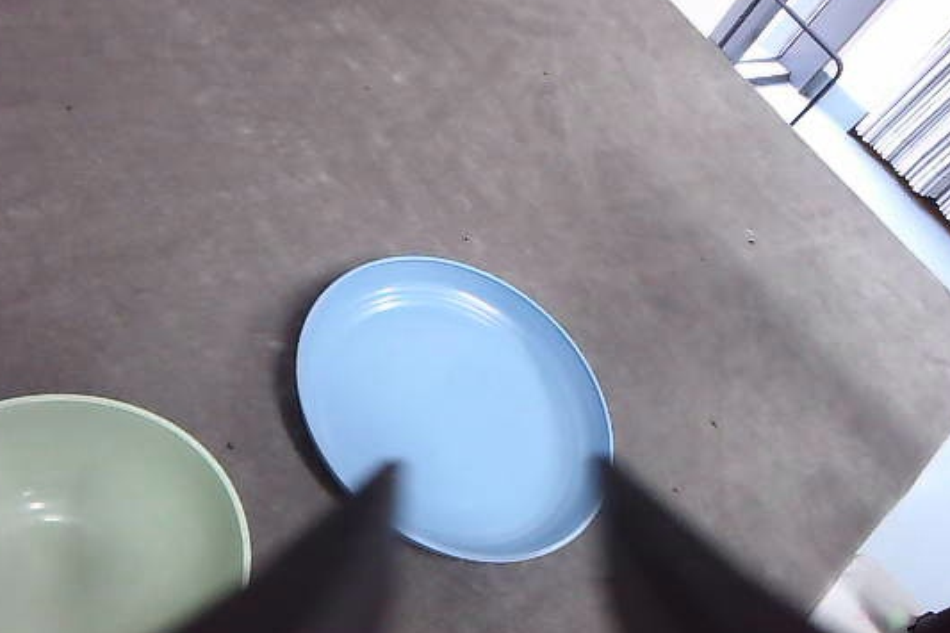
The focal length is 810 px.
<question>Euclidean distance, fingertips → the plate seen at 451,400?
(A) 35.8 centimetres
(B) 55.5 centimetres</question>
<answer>A</answer>
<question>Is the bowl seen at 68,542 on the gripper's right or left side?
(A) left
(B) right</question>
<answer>A</answer>
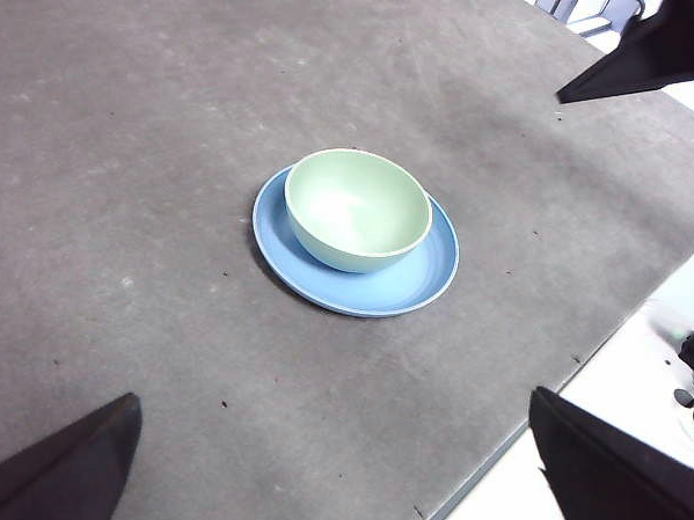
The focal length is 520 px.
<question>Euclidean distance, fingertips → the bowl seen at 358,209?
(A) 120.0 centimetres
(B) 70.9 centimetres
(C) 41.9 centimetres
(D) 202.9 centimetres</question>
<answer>C</answer>
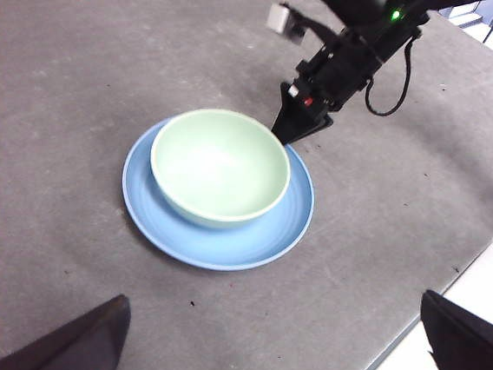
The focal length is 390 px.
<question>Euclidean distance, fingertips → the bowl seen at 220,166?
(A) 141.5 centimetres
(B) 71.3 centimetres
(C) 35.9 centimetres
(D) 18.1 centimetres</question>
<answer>C</answer>
